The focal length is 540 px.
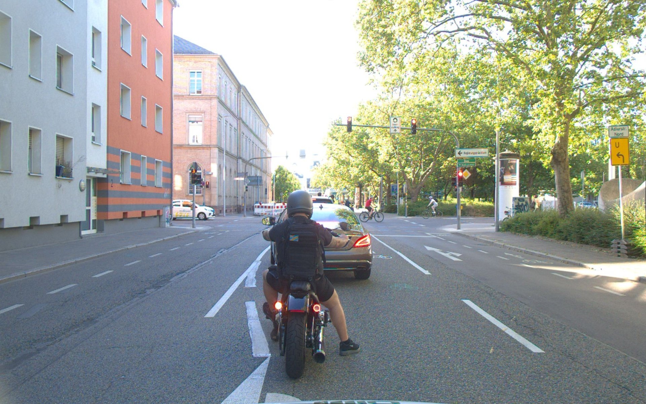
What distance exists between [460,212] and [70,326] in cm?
4797

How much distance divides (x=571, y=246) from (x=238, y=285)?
12.6 meters

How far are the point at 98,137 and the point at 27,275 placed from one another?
1085 cm

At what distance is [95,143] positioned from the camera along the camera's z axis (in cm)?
2048

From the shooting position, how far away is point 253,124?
72973mm

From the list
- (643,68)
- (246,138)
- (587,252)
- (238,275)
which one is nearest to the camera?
(238,275)

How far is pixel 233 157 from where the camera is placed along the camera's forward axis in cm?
5717

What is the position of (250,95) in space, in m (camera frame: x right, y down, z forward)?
(-9.38, -11.82, 65.39)

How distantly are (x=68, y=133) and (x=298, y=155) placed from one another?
3413 cm

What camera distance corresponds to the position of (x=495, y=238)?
73.5 ft

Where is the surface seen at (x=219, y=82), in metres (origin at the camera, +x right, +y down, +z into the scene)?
(-9.81, -10.01, 49.19)

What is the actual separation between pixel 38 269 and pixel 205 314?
6706mm

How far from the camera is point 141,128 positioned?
84.9 feet

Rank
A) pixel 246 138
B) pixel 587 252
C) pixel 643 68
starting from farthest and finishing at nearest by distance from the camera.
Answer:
1. pixel 246 138
2. pixel 643 68
3. pixel 587 252

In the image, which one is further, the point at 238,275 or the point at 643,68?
the point at 643,68

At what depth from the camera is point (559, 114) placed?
2106cm

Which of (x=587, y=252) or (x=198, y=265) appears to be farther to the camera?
(x=587, y=252)

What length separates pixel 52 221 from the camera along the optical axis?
17.2 metres

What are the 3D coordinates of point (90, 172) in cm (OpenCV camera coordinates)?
(-885, -92, 2017)

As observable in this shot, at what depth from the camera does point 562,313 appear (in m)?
7.73

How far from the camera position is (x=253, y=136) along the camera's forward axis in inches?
2845

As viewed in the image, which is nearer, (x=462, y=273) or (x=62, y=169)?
(x=462, y=273)

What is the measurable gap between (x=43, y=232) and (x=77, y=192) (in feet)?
7.48
